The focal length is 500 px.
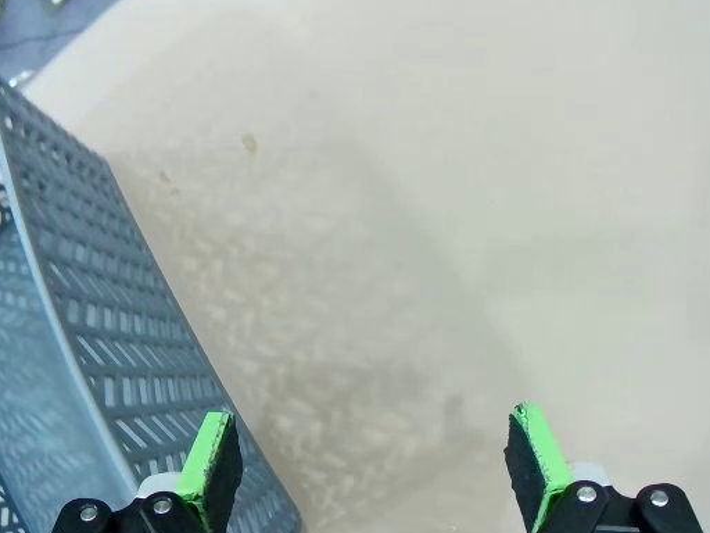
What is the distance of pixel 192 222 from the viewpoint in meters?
0.287

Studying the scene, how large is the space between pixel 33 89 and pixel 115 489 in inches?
12.22

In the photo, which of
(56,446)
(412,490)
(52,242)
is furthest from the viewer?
(56,446)

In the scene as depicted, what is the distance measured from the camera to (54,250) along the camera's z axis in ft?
0.591

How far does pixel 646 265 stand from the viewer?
0.790 ft

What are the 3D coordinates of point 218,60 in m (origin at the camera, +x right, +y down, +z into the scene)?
(-0.090, -0.135, 0.302)

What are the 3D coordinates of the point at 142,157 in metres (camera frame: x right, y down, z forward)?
(-0.138, -0.070, 0.300)

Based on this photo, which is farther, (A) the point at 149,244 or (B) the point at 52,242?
(A) the point at 149,244

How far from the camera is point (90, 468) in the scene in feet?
0.896

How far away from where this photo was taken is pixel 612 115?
255mm

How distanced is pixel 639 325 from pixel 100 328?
0.853 ft

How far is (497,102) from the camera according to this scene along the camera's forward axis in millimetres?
268

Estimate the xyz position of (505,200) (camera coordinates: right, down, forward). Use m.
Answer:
(0.080, -0.035, 0.259)

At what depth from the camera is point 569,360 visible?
0.241m

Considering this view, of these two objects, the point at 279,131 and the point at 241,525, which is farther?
the point at 279,131

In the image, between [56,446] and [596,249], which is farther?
[56,446]

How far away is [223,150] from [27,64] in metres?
1.795

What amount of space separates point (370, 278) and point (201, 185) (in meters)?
0.117

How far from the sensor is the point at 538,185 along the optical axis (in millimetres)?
257

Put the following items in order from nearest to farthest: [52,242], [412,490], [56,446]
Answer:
[52,242], [412,490], [56,446]

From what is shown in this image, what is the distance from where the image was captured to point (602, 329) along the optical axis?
24.0cm

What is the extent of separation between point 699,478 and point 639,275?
12.3 cm

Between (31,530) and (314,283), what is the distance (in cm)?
27.9
